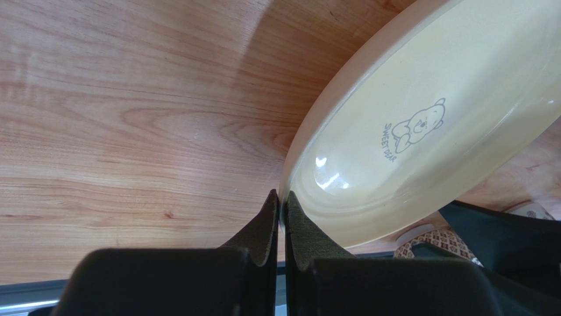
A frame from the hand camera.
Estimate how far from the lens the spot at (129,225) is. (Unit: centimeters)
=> 17.9
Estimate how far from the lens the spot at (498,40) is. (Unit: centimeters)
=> 13.7
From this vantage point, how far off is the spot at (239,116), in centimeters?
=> 13.9
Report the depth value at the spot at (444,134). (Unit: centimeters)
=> 18.9
